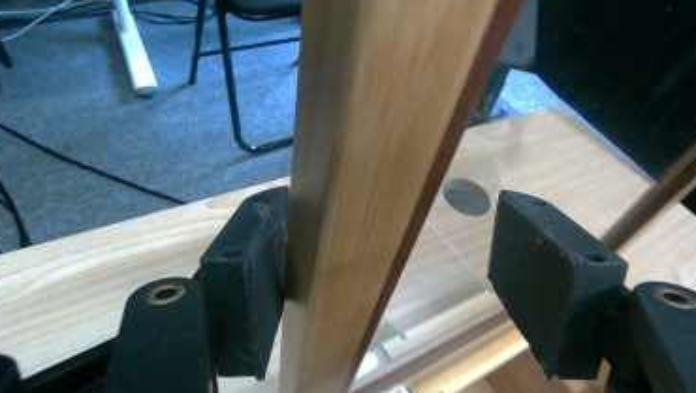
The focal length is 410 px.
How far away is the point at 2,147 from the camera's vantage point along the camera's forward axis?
3.582 feet

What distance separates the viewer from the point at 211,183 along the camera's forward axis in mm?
1124

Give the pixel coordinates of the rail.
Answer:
(371, 170)

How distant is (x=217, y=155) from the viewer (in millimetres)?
1193

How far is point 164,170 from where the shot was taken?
112.9 centimetres

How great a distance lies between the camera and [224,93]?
137.8cm

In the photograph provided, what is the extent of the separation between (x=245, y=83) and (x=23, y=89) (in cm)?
64.8

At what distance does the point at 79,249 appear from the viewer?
0.31 m

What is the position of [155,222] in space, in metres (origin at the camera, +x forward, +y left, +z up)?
(0.332, 0.156, -0.021)

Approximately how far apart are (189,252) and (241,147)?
925mm

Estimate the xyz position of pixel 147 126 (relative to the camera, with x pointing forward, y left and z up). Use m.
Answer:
(1.220, 0.592, 0.205)

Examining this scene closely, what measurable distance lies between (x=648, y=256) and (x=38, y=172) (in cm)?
128.5

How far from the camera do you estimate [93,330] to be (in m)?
0.27

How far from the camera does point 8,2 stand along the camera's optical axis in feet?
4.90

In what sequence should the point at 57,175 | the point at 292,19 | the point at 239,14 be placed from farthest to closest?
the point at 292,19
the point at 57,175
the point at 239,14

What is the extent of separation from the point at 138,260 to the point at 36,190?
947mm

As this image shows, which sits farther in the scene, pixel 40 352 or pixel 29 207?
pixel 29 207

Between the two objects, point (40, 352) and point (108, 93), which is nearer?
point (40, 352)
